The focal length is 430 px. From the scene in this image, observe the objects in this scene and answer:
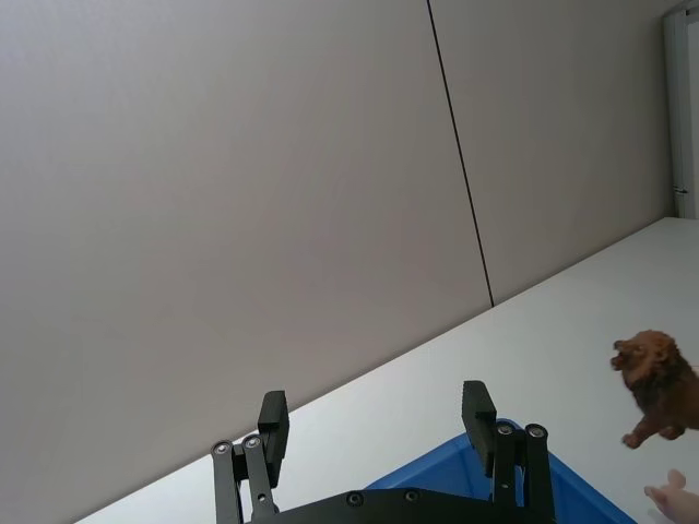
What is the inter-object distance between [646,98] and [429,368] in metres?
0.61

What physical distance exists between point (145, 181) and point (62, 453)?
0.32 meters

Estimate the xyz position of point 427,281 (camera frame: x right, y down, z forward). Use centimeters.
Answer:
(11.1, 3.7, 63.1)

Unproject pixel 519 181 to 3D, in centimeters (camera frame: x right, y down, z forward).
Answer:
(26.1, -11.5, 66.8)

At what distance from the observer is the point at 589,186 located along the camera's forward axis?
72.8cm

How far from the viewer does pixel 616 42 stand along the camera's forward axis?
69.6 centimetres

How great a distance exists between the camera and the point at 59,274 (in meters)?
0.45

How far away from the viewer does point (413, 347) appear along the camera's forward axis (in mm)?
641

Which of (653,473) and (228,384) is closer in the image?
(653,473)

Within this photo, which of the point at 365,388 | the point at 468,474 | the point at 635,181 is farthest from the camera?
the point at 635,181

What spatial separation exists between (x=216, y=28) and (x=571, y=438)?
563 mm

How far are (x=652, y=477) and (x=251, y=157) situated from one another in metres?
0.50

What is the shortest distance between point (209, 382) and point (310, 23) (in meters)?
0.45

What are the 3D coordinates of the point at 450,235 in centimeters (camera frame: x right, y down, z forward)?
(14.6, -3.0, 63.5)

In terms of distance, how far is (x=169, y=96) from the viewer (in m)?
0.46

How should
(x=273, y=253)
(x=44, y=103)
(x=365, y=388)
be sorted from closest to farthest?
1. (x=44, y=103)
2. (x=273, y=253)
3. (x=365, y=388)

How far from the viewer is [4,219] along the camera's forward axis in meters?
0.42

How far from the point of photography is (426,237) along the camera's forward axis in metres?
0.62

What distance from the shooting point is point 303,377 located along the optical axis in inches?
22.69

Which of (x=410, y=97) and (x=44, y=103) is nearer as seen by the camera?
(x=44, y=103)

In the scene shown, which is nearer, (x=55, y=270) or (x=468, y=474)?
(x=468, y=474)

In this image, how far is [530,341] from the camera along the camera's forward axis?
57.4 centimetres

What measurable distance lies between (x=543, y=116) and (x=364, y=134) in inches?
12.12
